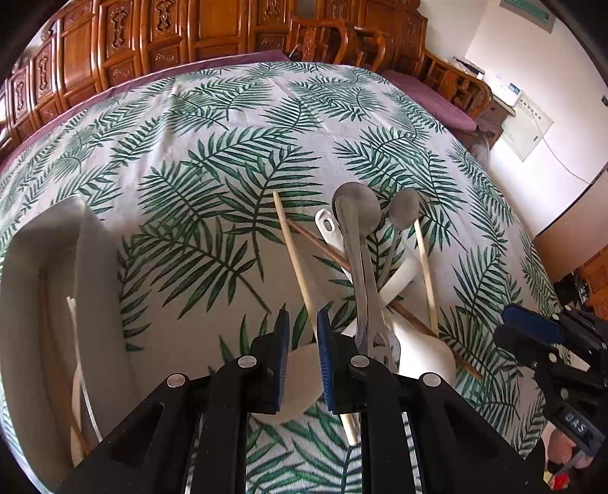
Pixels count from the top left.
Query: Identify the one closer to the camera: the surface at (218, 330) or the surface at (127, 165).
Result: the surface at (218, 330)
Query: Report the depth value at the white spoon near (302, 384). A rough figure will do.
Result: 12 cm
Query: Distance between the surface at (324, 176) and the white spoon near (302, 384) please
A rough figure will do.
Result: 18 cm
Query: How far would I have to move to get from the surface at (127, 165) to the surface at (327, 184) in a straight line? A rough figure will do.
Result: 22 cm
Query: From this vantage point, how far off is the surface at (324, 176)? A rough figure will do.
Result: 21 cm
